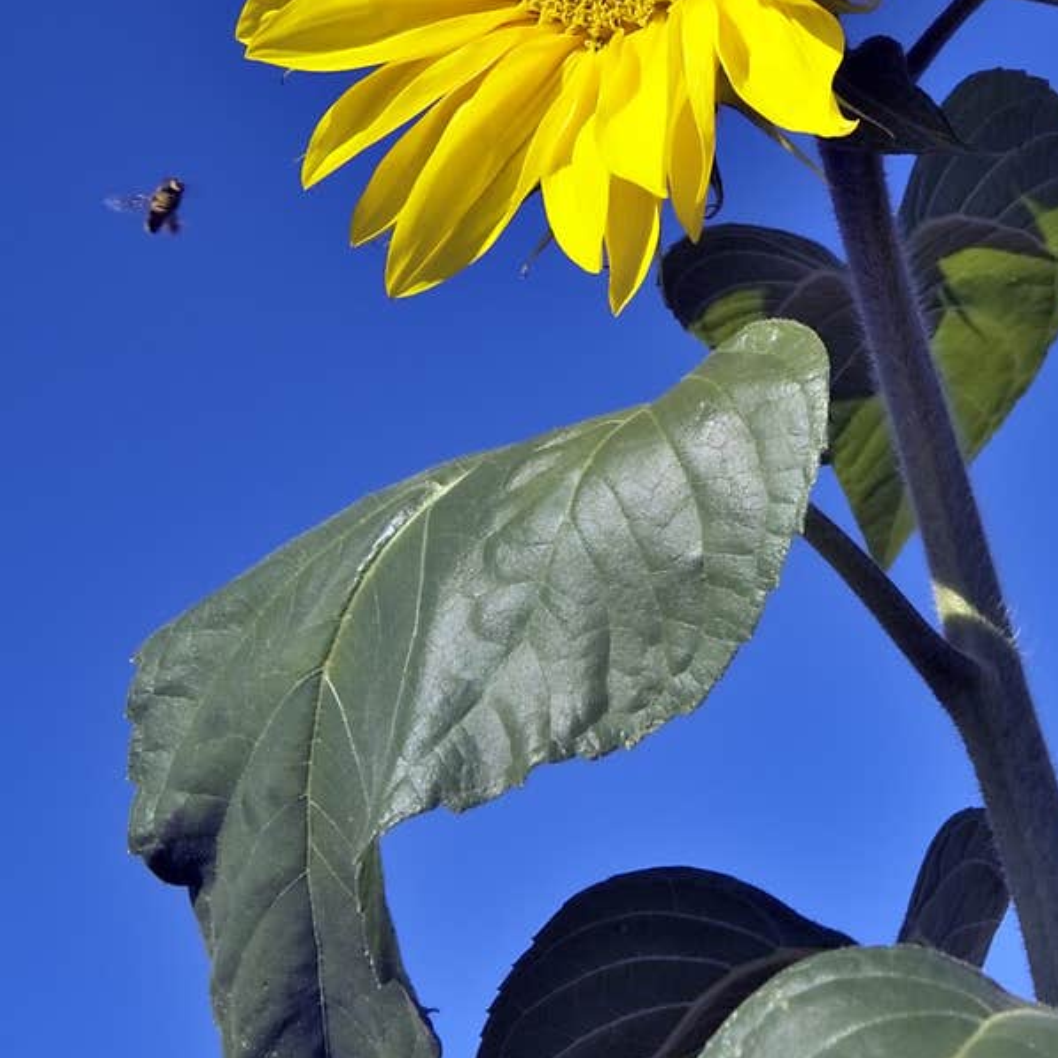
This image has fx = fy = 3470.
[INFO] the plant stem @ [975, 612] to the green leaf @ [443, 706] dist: 14.9 centimeters
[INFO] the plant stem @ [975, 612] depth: 81.1 centimeters
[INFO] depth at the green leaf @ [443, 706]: 71.7 centimeters
